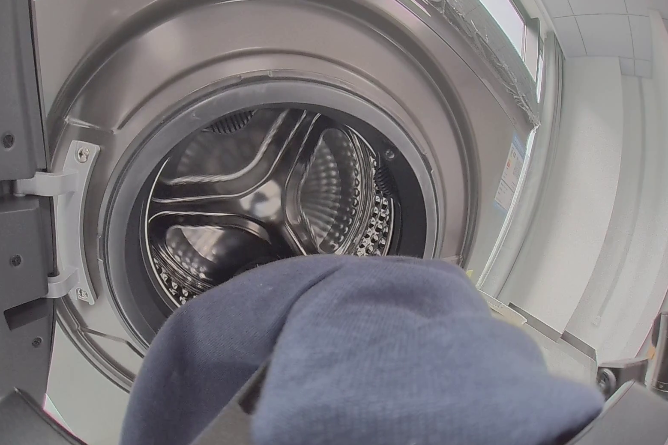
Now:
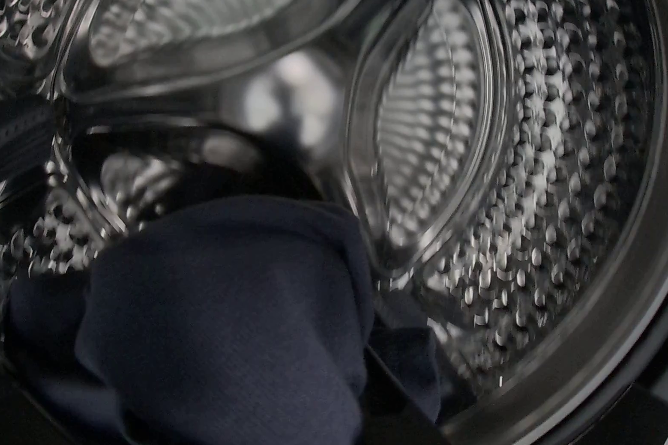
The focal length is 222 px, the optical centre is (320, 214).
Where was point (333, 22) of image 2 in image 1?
[272, 169]
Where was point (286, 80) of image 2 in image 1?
[257, 195]
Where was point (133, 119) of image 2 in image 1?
[191, 213]
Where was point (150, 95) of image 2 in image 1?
[200, 202]
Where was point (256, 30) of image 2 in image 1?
[242, 176]
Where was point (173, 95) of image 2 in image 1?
[212, 203]
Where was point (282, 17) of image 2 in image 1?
[253, 170]
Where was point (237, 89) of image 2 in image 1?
[239, 200]
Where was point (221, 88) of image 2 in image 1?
[232, 200]
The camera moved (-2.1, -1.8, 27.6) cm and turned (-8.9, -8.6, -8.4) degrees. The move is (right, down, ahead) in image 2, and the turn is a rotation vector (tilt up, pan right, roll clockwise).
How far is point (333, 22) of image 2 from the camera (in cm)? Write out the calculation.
Match in image 1: (272, 169)
Lens distortion: too large to triangulate
Estimated depth: about 13.1 cm
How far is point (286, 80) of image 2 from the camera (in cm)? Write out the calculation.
Match in image 1: (257, 195)
Lens distortion: too large to triangulate
Estimated depth: about 14.6 cm
